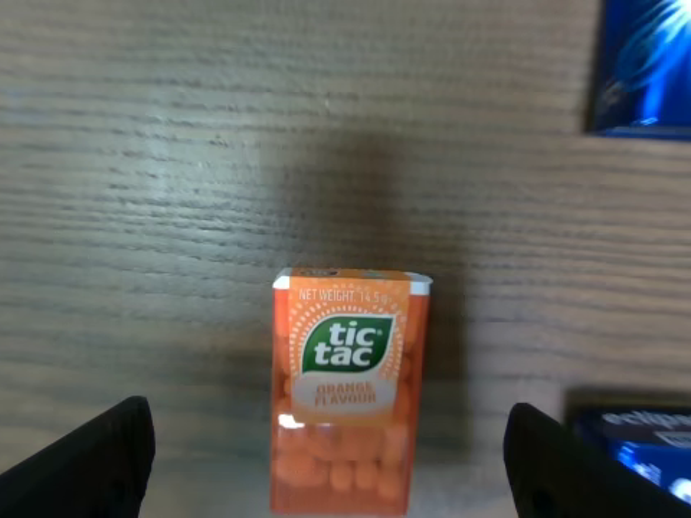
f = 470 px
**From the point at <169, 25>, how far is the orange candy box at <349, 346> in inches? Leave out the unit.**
3.6

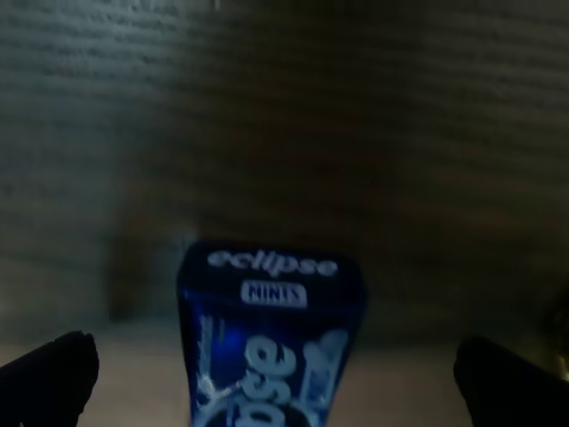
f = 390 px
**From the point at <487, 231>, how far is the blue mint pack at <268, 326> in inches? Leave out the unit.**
2.4

